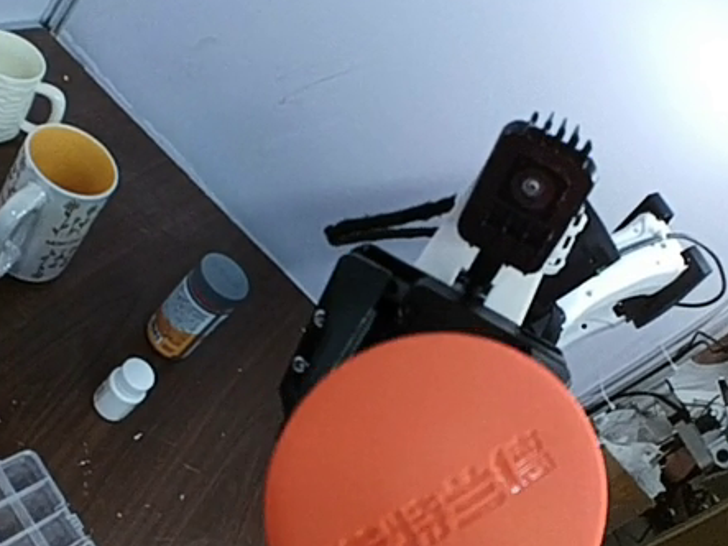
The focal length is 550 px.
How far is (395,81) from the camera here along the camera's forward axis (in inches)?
27.35

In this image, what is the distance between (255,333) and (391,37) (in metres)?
0.410

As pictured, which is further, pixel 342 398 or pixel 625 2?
pixel 625 2

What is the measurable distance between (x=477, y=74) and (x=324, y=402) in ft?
2.186

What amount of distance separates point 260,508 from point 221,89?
1.841 ft

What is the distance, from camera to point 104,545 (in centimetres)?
34.8

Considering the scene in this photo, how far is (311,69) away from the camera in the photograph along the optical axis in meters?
0.711

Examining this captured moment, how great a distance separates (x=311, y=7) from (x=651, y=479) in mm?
953

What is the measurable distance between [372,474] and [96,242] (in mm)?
541

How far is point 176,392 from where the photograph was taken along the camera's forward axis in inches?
19.60

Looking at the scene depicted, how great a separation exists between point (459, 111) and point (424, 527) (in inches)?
26.54

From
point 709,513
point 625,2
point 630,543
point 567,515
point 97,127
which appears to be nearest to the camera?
point 567,515

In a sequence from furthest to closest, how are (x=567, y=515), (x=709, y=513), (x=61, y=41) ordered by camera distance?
(x=709, y=513)
(x=61, y=41)
(x=567, y=515)

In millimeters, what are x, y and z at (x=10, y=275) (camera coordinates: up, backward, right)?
(2, -428, -317)

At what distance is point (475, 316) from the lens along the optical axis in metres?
0.207

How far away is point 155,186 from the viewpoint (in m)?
0.664

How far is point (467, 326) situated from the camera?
0.678 feet

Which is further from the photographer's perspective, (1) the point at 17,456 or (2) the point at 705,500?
(2) the point at 705,500

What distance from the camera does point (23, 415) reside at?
1.196ft

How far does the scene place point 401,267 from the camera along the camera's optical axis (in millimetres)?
236

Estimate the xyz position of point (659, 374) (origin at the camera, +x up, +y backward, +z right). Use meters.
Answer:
(-0.147, -0.746, 0.448)

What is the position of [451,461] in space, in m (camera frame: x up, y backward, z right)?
(-0.027, -0.076, 0.013)

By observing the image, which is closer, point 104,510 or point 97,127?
point 104,510
